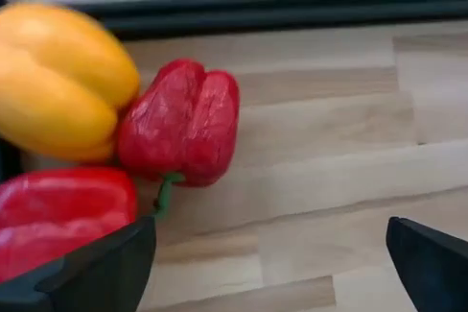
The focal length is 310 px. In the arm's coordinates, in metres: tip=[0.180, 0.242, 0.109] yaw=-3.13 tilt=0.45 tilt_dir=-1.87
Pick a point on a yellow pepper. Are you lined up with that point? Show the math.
Yellow pepper: pixel (45, 78)
Going straight down, the gripper lands at: (235, 215)
Offset right in the image ~ -0.096 m
Offset up in the image ~ 0.066 m
Image right, in the arm's axes = (cos(yaw), sin(yaw)) = (cos(-3.13), sin(-3.13)) = (-1.000, -0.012)
Image up, in the arm's axes = (-sin(yaw), cos(yaw)) = (0.012, -1.000)
Move = offset right * image right + offset up * image up = -0.096 * (-1.000, -0.012) + 0.066 * (0.012, -1.000) = (0.097, -0.065) m
New position = tip + move = (0.180, 0.242) + (0.097, -0.065) = (0.277, 0.177) m
Length of the move = sqrt(0.097**2 + (-0.065)**2) = 0.117 m
Lined up (within 0.02 m)? 0.117 >= 0.02, so no
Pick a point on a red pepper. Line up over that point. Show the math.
Red pepper: pixel (54, 209)
Going straight down, the gripper lands at: (235, 215)
Offset right in the image ~ -0.094 m
Offset up in the image ~ 0.006 m
Image right, in the arm's axes = (cos(yaw), sin(yaw)) = (cos(-3.13), sin(-3.13)) = (-1.000, -0.012)
Image up, in the arm's axes = (-sin(yaw), cos(yaw)) = (0.012, -1.000)
Move = offset right * image right + offset up * image up = -0.094 * (-1.000, -0.012) + 0.006 * (0.012, -1.000) = (0.094, -0.005) m
New position = tip + move = (0.180, 0.242) + (0.094, -0.005) = (0.274, 0.237) m
Length of the move = sqrt(0.094**2 + (-0.005)**2) = 0.094 m
Lined up already (within 0.02 m)? 0.094 >= 0.02, so no
